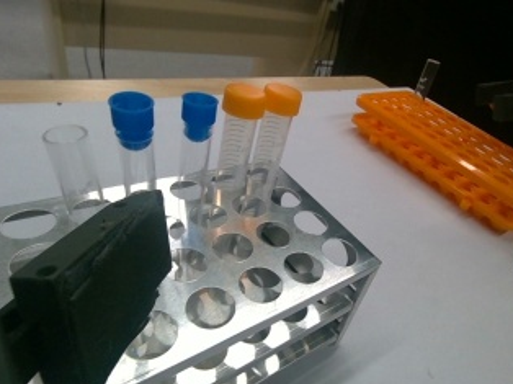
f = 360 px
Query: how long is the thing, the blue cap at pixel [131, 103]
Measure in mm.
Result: 23
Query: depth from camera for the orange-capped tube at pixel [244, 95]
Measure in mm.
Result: 167
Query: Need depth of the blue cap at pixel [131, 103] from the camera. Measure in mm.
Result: 141
